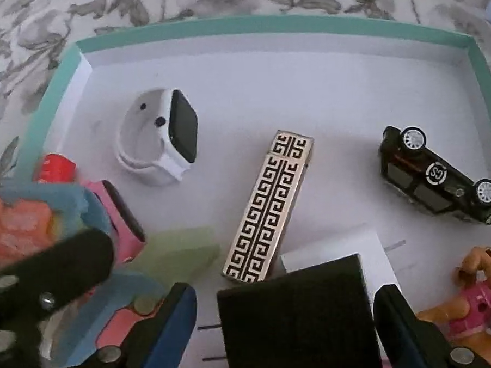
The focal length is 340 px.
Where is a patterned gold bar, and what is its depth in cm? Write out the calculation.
Position in the image: (253, 249)
Edges: (249, 200), (289, 216)
Size in pixels = sqrt((289 - 249)^2 + (216 - 200)^2) = 43 px
Actual size ≈ 2.1 cm
Distance = focal length * actual size / size in pixels = 340 * 2.1 / 43 = 16.6 cm
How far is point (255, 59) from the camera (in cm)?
21.6
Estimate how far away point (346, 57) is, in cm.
21.3
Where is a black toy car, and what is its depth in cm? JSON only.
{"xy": [413, 168], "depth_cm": 15.1}
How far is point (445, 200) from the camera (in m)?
0.147
